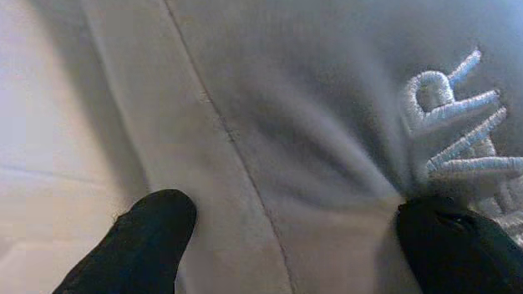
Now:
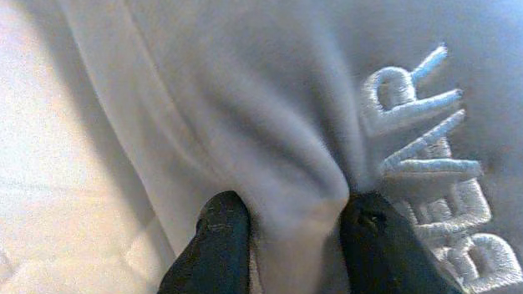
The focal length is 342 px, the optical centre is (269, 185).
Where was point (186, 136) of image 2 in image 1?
[207, 125]
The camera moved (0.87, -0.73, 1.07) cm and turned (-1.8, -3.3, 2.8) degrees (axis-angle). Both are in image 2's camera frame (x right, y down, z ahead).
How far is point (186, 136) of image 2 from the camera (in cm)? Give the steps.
Match in image 1: (207, 125)
Lens distortion: small
With the camera's turn undone = (207, 125) rotated by (1.8, 3.3, -2.8) degrees = (224, 117)
Parallax in x = 224 − 186 = 38 px
Pixels from centre = 224 − 269 = -45 px
Depth = (focal length × move right − pixels from centre × move ahead) ÷ parallax = (342 × 0.87 − (-45) × 1.07) ÷ 38 = (297.54 − (-48.15)) ÷ 38 = 345.69 ÷ 38 = 9.1 cm
